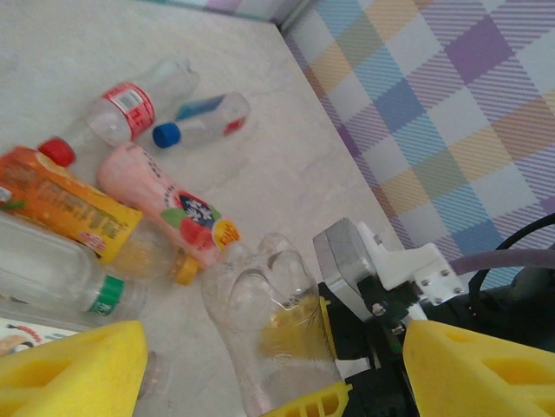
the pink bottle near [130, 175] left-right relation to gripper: left
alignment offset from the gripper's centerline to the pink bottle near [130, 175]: left 5.7 in and down 1.9 in
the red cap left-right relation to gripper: left
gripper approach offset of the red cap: 9.8 in
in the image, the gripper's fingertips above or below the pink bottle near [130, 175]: below
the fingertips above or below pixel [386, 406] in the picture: above
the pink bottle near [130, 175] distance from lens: 13.7 in
